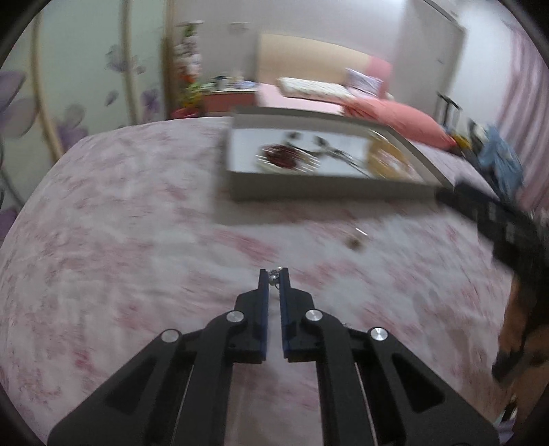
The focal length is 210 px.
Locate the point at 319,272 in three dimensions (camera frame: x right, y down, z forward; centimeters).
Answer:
(3.6, 3.8, 16.1)

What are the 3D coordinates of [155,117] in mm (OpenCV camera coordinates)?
(-1005, -907, 1420)

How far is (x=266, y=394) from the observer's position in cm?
9.7

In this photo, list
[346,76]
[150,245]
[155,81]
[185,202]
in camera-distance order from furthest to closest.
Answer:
[346,76]
[155,81]
[185,202]
[150,245]

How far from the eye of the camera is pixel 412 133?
1002 millimetres

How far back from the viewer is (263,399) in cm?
9.4

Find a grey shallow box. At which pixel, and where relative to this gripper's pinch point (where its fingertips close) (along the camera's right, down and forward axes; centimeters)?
[309, 187], offset (3.5, -7.0, 7.3)

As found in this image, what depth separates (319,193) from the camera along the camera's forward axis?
21.2 centimetres

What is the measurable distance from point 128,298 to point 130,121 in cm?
146.8

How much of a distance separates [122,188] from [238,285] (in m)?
0.19

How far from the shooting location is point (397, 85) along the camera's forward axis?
1.80m

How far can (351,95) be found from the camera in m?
1.54

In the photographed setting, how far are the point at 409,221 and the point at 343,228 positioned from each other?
0.319 feet

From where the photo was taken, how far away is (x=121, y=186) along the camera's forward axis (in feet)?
0.68

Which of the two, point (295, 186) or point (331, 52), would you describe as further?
point (331, 52)

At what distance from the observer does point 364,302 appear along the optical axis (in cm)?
14.5

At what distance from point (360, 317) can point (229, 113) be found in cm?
192.0

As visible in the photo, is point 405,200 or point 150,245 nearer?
point 150,245
